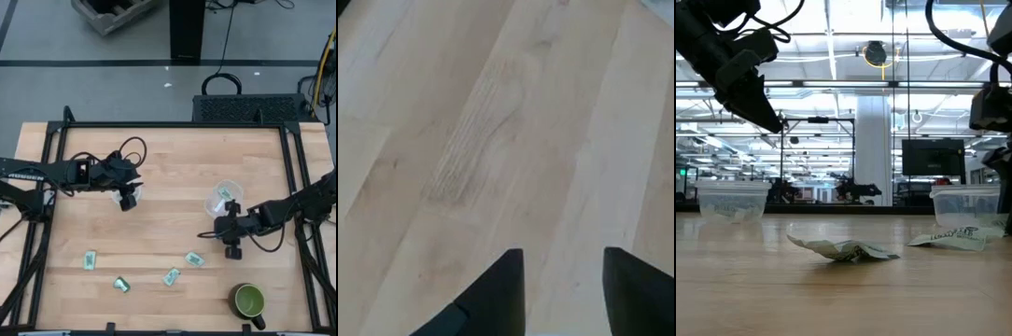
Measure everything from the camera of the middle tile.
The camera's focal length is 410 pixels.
**depth from camera for point x=394, y=260**
Roughly 10.1 inches

**Let me know the depth of point x=387, y=105.**
Roughly 12.8 inches

**Point x=451, y=109: less than 20 inches from camera? True or false?**
True

**How far away from the viewer does point x=670, y=214 sit?**
Roughly 9.5 inches

**From the camera's point of view, which is nearer: point x=521, y=278 or point x=377, y=124?**
Point x=521, y=278

